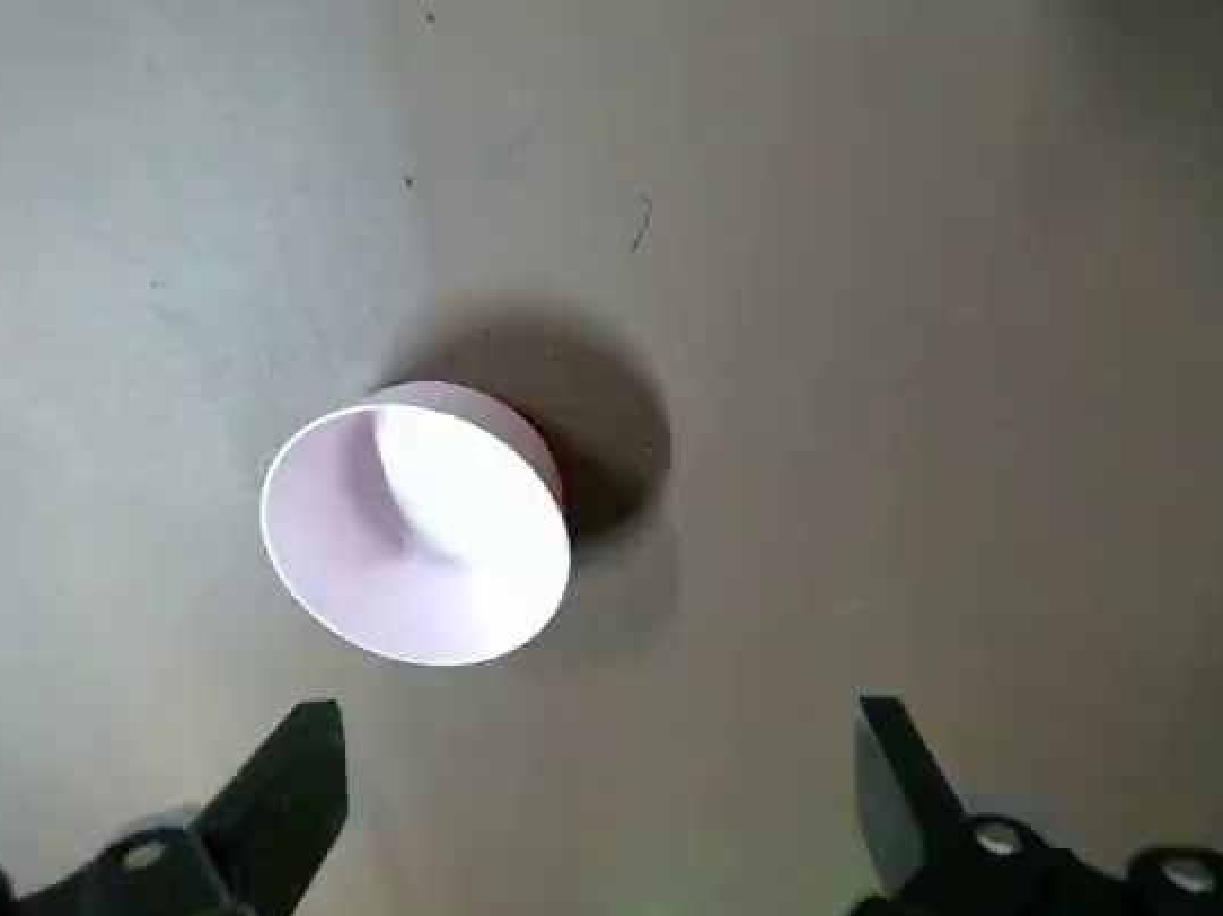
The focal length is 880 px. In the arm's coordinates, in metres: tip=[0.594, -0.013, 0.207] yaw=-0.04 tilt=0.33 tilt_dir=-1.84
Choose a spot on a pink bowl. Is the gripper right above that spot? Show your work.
Pink bowl: pixel (416, 524)
Spot straight below the gripper: (674, 317)
Gap right in the image ≈ -0.118 m
Gap up in the image ≈ -0.102 m
Image right, in the arm's axes = (cos(yaw), sin(yaw)) = (cos(-0.04), sin(-0.04)) = (0.999, -0.040)
Image up, in the arm's axes = (-sin(yaw), cos(yaw)) = (0.040, 0.999)
Move = gap right * image right + gap up * image up = -0.118 * (0.999, -0.040) + (-0.102) * (0.040, 0.999) = (-0.122, -0.097) m
Goal = tip + move = (0.594, -0.013) + (-0.122, -0.097) = (0.472, -0.110) m
Length of the move = sqrt((-0.122)^2 + (-0.097)^2) = 0.156 m
Lined up (within 0.02 m)? 0.156 >= 0.02, so no
